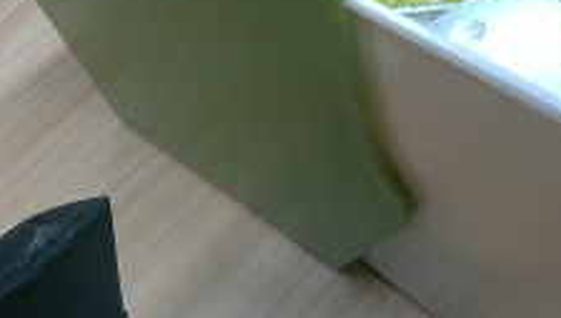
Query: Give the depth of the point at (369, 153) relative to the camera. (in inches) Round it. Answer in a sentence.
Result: That's 4 in.
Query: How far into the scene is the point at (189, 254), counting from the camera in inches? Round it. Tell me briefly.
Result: Roughly 8 in from the viewpoint.
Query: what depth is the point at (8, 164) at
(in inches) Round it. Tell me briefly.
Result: 9 in.
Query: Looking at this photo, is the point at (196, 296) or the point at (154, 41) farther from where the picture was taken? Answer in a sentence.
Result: The point at (196, 296) sits farther back.
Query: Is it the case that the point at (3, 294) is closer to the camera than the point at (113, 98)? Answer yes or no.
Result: Yes
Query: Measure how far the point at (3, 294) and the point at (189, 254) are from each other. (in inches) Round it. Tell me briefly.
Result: About 5 in, straight-line.
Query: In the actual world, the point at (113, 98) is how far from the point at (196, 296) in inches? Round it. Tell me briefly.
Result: About 3 in, straight-line.
